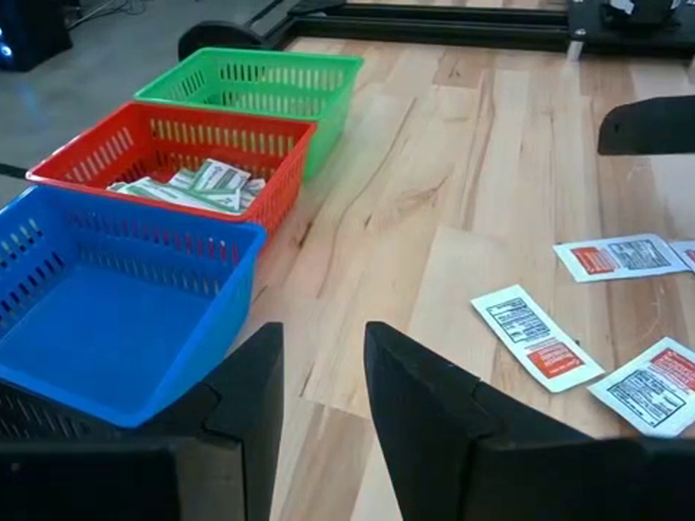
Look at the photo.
### How far does the thin white packet seen at (546, 349) sit from the green bin seen at (296, 86)? (in centimeters) Just the number.
28.9

### What does the thin white packet seen at (546, 349) measure lengthwise? (in centimeters) Just the number.
6.1

### Which is the far one, the thin white packet seen at (546, 349) or the green bin seen at (296, 86)?
green bin

